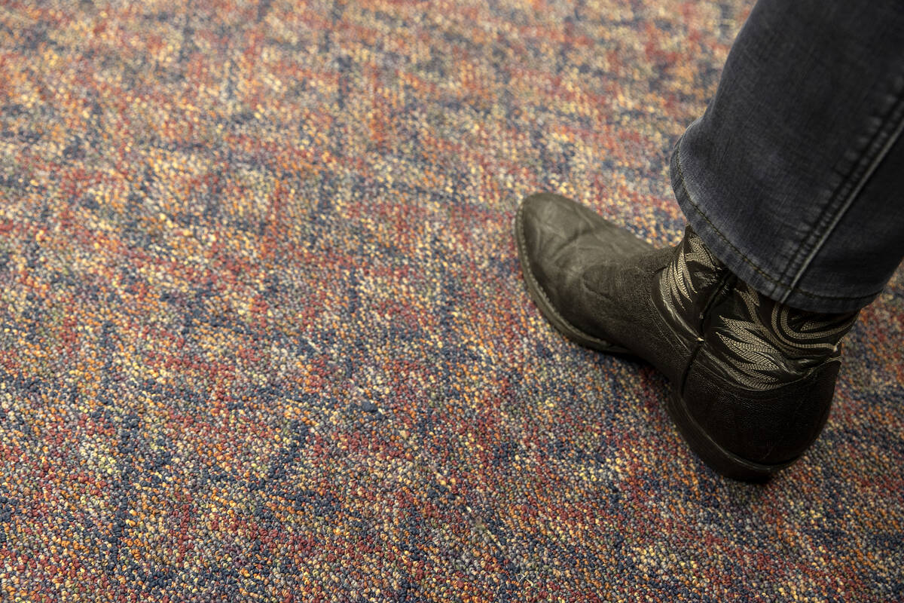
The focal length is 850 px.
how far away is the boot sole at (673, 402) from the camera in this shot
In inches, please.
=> 26.9
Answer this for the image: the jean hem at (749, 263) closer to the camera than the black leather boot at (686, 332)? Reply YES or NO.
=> YES
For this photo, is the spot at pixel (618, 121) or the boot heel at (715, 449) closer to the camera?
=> boot heel at (715, 449)
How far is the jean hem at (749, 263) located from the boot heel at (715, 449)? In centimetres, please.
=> 17.6
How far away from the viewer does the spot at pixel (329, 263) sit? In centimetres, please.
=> 76.1
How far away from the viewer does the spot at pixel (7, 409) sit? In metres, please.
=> 0.647
